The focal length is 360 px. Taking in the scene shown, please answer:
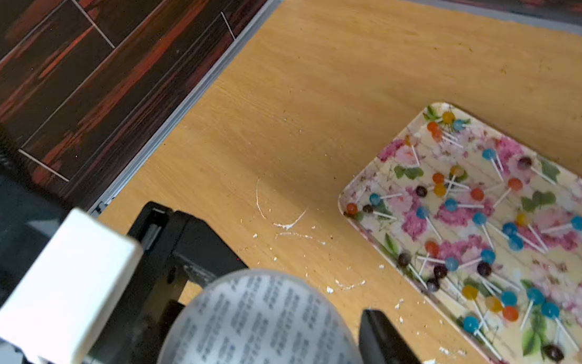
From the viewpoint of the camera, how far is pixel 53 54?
0.52 meters

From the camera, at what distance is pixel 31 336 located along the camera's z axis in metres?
0.09

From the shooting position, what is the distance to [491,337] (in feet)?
1.35

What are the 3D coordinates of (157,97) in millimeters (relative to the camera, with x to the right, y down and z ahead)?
(-287, -170, 713)

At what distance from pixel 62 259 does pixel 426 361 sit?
41.7 cm

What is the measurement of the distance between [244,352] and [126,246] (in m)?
0.04

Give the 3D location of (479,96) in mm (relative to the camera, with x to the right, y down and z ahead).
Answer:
(267, -119, 532)

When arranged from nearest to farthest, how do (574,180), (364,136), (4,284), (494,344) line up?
(4,284)
(494,344)
(574,180)
(364,136)

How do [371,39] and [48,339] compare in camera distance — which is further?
[371,39]

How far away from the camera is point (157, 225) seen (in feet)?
0.58

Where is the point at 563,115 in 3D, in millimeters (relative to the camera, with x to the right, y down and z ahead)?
(344, -83, 489)

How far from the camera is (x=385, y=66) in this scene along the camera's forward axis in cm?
60.0

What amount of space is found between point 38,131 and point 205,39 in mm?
374

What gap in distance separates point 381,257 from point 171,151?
40.8 centimetres

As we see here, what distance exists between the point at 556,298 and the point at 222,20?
70.7 cm

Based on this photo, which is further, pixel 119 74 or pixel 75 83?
pixel 119 74

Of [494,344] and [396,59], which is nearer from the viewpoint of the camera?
[494,344]

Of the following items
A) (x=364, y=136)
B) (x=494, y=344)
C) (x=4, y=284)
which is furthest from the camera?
(x=364, y=136)

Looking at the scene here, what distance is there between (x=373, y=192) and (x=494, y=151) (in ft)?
0.51

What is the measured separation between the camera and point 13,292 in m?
0.09

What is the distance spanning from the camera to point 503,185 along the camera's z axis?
18.45 inches

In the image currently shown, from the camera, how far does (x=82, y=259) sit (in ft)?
0.29

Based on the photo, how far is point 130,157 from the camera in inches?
28.58
